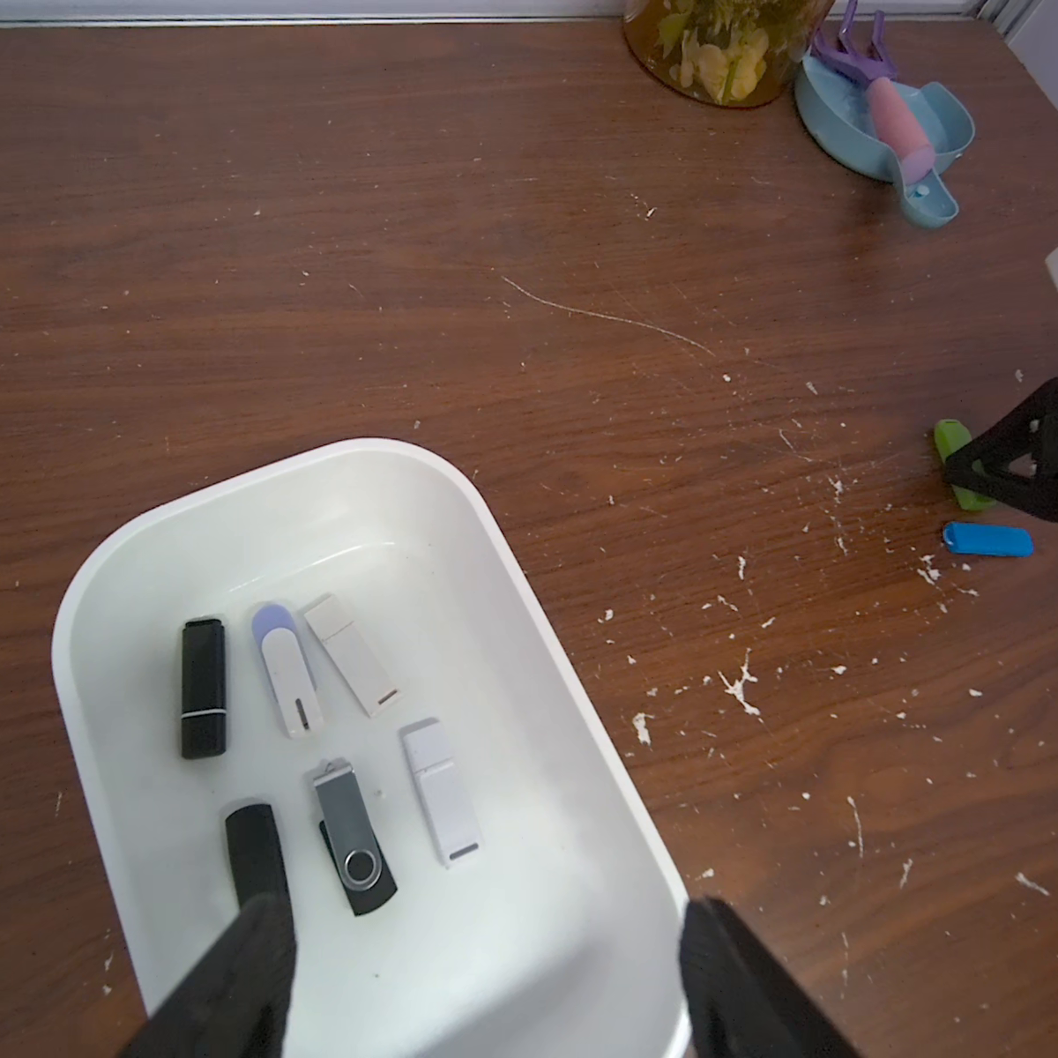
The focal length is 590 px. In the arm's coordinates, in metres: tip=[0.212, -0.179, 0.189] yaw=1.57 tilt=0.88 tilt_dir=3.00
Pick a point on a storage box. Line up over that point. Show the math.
Storage box: at (84, 587)
Where the gripper would land: (420, 856)
Gap right in the picture ≈ -0.126 m
Gap up in the picture ≈ 0.083 m
Picture right, in the arm's axes = (cos(yaw), sin(yaw)) = (cos(1.57), sin(1.57)) = (0.001, 1.000)
Picture up, in the arm's axes = (-sin(yaw), cos(yaw)) = (-1.000, 0.001)
Move = gap right · picture right + gap up · picture up = -0.126 · (0.001, 1.000) + 0.083 · (-1.000, 0.001) = (-0.083, -0.126) m
Target = tip + move = (0.212, -0.179) + (-0.083, -0.126) = (0.129, -0.305) m
Length of the move = √((-0.083)² + (-0.126)²) = 0.151 m
Already lined up (within 0.02 m)? 0.151 ≥ 0.02, so no
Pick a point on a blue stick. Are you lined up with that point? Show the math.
Blue stick: at (987, 539)
Where the gripper would land: (420, 856)
Gap right in the picture ≈ 0.336 m
Gap up in the picture ≈ 0.161 m
Picture right, in the arm's axes = (cos(yaw), sin(yaw)) = (cos(1.57), sin(1.57)) = (0.001, 1.000)
Picture up, in the arm's axes = (-sin(yaw), cos(yaw)) = (-1.000, 0.001)
Move = gap right · picture right + gap up · picture up = 0.336 · (0.001, 1.000) + 0.161 · (-1.000, 0.001) = (-0.161, 0.336) m
Target = tip + move = (0.212, -0.179) + (-0.161, 0.336) = (0.051, 0.157) m
Length of the move = √((-0.161)² + 0.336²) = 0.373 m
Lined up (within 0.02 m)? 0.373 ≥ 0.02, so no
